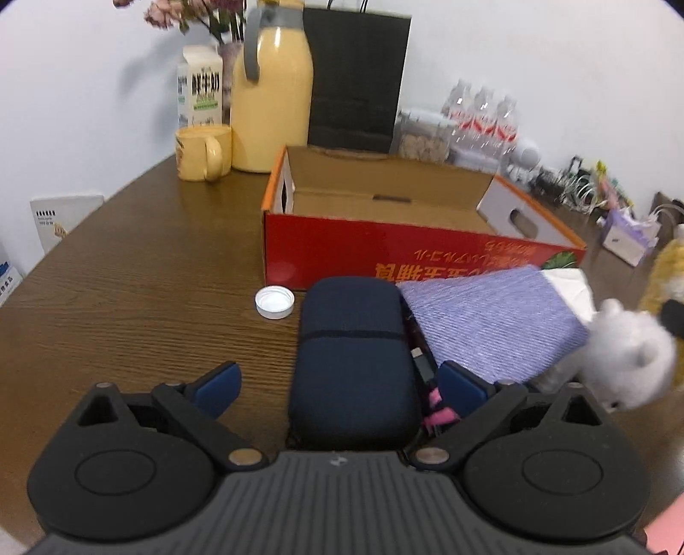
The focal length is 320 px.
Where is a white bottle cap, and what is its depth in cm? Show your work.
Pixel: (274, 301)
Edge pixels: (255, 302), (293, 302)
Span in pixels = 293 − 255 = 38 px
True span ≈ 2.9 cm
Depth = focal length × true span / span in pixels = 320 × 2.9 / 38 = 24.4 cm
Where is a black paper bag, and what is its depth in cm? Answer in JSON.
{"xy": [357, 51], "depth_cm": 49.2}
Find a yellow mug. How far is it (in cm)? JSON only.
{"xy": [203, 147], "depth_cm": 41.3}
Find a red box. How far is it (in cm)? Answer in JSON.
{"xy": [321, 235], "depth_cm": 22.7}
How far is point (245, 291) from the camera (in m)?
0.26
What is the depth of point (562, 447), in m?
0.05
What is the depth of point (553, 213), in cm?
59.7
